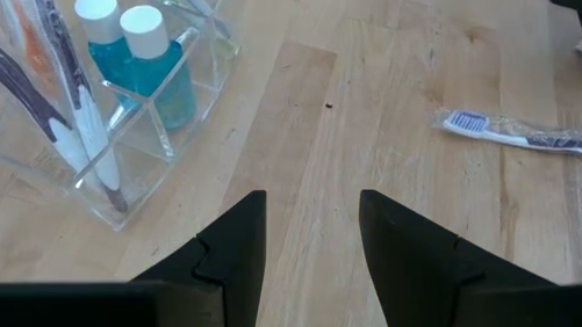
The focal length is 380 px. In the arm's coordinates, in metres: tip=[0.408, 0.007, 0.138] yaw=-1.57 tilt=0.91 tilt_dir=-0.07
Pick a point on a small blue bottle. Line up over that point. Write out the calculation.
Small blue bottle: at (97, 5)
Spot straight below the gripper: (274, 289)
Offset right in the picture ~ -0.105 m
Offset up in the picture ~ 0.126 m
Picture right, in the arm's axes = (cos(yaw), sin(yaw)) = (cos(-1.57), sin(-1.57)) = (0.001, -1.000)
Picture up, in the arm's axes = (-sin(yaw), cos(yaw)) = (1.000, 0.001)
Move = offset right * picture right + offset up * picture up = -0.105 * (0.001, -1.000) + 0.126 * (1.000, 0.001) = (0.126, 0.105) m
New position = tip + move = (0.408, 0.007) + (0.126, 0.105) = (0.534, 0.112) m
Distance to move = sqrt(0.126**2 + 0.105**2) = 0.164 m
Lined up before the move (within 0.02 m)? 0.164 >= 0.02, so no
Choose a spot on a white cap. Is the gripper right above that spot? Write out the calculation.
White cap: at (141, 21)
Spot straight below the gripper: (274, 289)
Offset right in the picture ~ -0.079 m
Offset up in the picture ~ 0.115 m
Picture right, in the arm's axes = (cos(yaw), sin(yaw)) = (cos(-1.57), sin(-1.57)) = (0.001, -1.000)
Picture up, in the arm's axes = (-sin(yaw), cos(yaw)) = (1.000, 0.001)
Move = offset right * picture right + offset up * picture up = -0.079 * (0.001, -1.000) + 0.115 * (1.000, 0.001) = (0.115, 0.079) m
New position = tip + move = (0.408, 0.007) + (0.115, 0.079) = (0.523, 0.086) m
Distance to move = sqrt(0.115**2 + 0.079**2) = 0.140 m
Lined up (within 0.02 m)? 0.140 >= 0.02, so no
